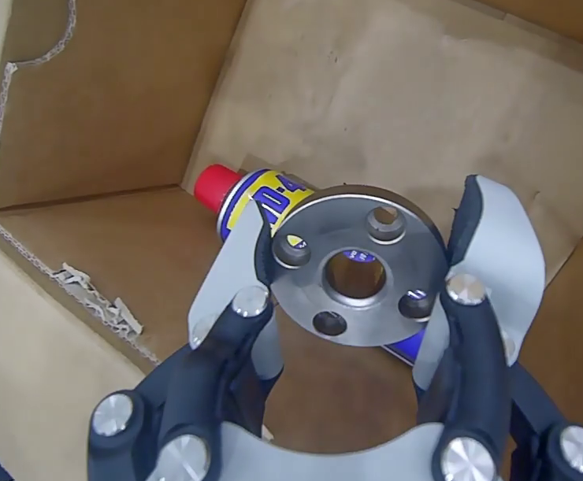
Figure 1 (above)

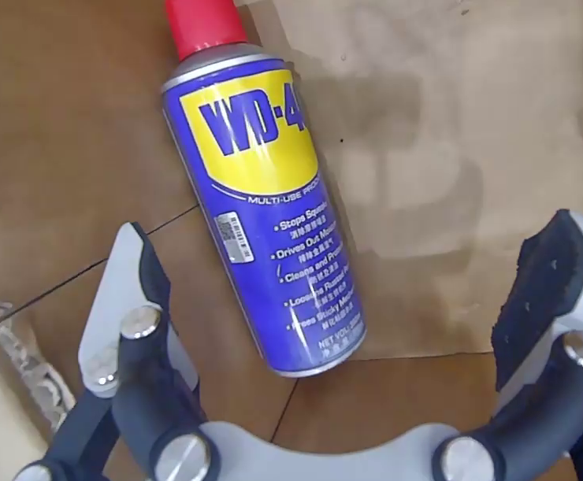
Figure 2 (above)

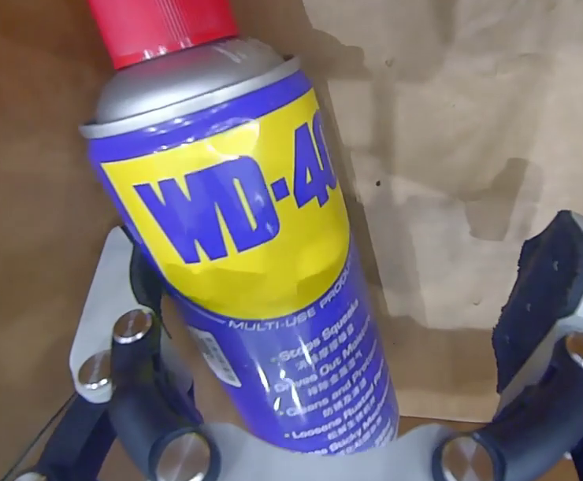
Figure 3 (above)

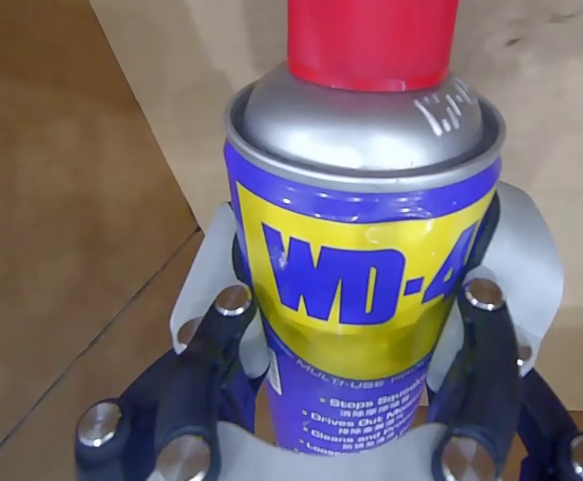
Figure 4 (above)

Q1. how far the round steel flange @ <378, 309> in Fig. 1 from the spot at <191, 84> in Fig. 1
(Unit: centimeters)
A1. approximately 23.4 cm

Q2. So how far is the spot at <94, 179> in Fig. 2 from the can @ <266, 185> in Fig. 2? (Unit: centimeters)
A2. approximately 6.7 cm

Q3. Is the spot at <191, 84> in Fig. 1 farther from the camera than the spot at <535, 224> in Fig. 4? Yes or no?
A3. yes

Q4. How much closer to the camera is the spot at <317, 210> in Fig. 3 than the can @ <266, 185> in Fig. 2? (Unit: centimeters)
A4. 6.5 cm

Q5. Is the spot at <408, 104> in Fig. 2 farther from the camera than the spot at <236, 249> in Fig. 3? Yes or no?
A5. yes

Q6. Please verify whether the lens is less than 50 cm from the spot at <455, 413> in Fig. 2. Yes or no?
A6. yes

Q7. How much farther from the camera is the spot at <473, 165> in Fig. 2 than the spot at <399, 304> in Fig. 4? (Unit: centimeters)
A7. 10.9 cm

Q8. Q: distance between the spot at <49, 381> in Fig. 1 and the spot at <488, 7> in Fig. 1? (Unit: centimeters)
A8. approximately 31.9 cm

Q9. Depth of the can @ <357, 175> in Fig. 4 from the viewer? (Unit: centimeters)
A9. approximately 6.4 cm

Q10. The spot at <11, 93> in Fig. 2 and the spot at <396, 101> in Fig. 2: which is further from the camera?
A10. the spot at <396, 101> in Fig. 2

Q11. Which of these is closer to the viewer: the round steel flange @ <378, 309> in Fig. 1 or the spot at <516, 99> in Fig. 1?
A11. the round steel flange @ <378, 309> in Fig. 1

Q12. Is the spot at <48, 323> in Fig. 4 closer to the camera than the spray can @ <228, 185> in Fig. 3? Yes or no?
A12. no

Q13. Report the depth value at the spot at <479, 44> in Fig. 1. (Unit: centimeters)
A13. approximately 21.3 cm

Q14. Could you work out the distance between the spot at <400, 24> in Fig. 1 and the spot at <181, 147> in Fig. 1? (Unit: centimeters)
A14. approximately 19.3 cm

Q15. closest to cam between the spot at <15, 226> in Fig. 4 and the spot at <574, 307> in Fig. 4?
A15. the spot at <15, 226> in Fig. 4

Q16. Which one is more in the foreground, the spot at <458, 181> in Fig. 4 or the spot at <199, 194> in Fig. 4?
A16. the spot at <458, 181> in Fig. 4

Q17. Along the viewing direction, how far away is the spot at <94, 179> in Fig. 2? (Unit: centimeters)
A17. approximately 15.3 cm

